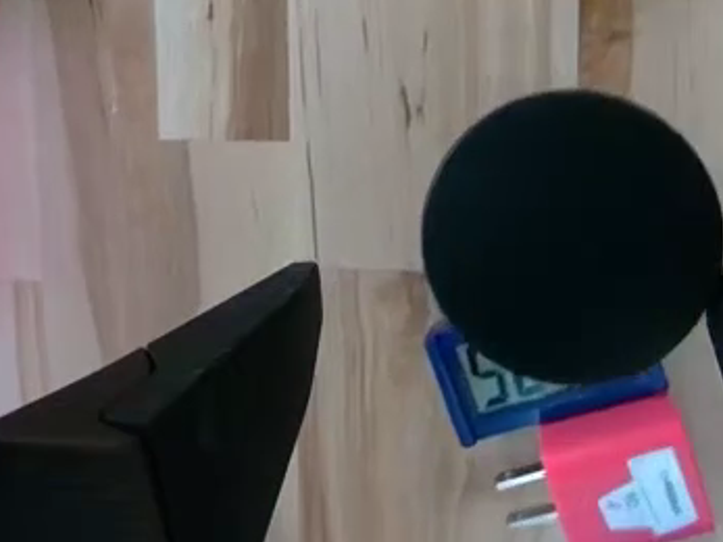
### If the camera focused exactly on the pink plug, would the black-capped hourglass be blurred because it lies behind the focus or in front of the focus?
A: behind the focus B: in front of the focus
B

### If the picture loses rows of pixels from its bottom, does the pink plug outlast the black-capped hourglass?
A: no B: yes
A

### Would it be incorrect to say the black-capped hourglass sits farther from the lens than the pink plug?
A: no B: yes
B

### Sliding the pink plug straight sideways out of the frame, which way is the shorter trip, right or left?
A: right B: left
A

